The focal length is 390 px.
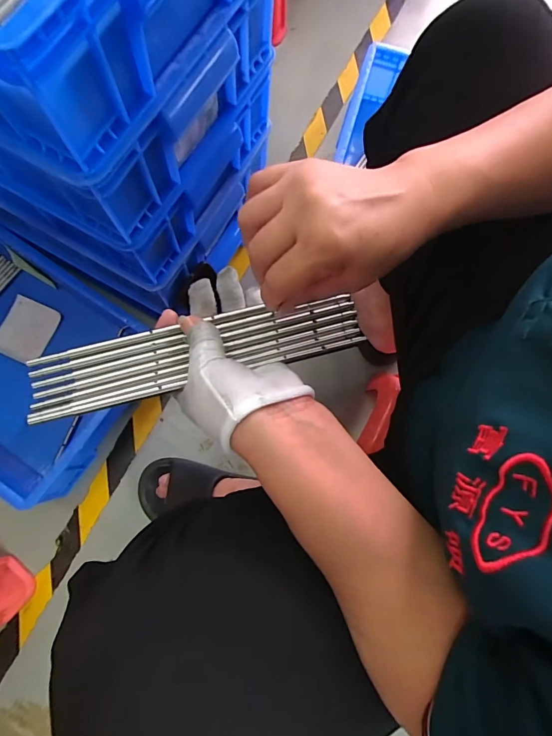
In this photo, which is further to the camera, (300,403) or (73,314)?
(73,314)

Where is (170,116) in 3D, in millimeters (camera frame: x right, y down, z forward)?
(-92, -219, 341)

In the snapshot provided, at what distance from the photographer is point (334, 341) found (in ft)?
1.040

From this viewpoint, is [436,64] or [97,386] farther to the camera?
[436,64]

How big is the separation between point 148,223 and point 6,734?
74.1cm

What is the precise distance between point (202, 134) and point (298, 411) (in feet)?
1.123

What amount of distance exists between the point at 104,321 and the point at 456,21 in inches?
24.28

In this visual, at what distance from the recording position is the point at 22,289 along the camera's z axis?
0.692 m

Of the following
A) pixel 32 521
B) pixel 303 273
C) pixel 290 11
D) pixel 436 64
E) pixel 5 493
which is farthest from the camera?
pixel 290 11

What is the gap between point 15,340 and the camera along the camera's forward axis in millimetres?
670

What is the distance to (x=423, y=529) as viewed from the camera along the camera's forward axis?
0.261 metres

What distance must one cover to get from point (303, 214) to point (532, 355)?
5.69 inches

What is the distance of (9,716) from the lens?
57.0 centimetres

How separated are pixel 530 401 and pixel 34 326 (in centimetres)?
73.8

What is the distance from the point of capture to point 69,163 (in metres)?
0.294

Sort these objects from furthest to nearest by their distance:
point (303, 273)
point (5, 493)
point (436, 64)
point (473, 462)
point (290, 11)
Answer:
point (290, 11), point (5, 493), point (436, 64), point (303, 273), point (473, 462)

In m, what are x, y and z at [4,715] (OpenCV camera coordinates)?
(-0.395, 0.507, 0.571)

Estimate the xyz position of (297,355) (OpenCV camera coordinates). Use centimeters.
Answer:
(1.7, -1.0, 30.8)

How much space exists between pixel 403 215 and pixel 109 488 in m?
0.612

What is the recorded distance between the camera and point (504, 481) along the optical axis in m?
0.167

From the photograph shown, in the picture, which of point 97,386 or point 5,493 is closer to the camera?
point 97,386

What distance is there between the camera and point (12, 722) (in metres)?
0.569

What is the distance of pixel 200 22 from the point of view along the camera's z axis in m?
0.335
